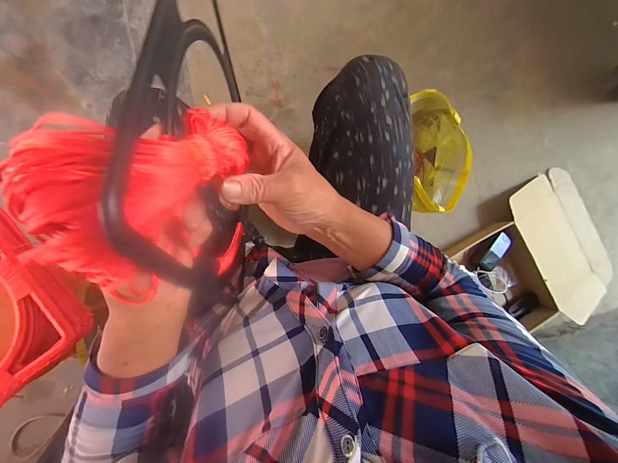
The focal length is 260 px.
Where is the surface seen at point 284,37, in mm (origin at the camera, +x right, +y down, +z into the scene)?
(-75, -595, 809)

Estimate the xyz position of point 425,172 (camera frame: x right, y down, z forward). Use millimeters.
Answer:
(365, -184, 825)

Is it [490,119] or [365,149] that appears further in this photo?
[490,119]

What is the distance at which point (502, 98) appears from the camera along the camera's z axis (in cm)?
84.5

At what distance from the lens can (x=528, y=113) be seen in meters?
0.859

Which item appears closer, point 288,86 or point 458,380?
point 458,380

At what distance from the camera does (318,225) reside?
0.267 meters

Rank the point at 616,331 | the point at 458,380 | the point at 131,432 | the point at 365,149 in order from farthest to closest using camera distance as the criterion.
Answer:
the point at 616,331 → the point at 365,149 → the point at 131,432 → the point at 458,380

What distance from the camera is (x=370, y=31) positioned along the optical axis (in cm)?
82.9

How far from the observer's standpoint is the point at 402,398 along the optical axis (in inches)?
8.09

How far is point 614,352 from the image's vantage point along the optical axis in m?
0.687

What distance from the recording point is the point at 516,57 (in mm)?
846

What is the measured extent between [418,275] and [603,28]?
1.188 m

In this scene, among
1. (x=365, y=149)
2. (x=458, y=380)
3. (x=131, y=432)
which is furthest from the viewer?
(x=365, y=149)

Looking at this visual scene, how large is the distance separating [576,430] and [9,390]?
805 mm

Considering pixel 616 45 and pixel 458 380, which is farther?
pixel 616 45

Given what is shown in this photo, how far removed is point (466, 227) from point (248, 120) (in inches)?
32.71

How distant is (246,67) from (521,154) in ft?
2.938

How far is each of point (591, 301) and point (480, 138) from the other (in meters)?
0.602

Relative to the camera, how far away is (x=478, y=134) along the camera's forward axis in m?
0.866

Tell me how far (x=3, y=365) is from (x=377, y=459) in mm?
695

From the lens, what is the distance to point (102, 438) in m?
0.244

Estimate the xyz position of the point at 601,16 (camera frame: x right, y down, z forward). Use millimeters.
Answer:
(944, -692, 853)
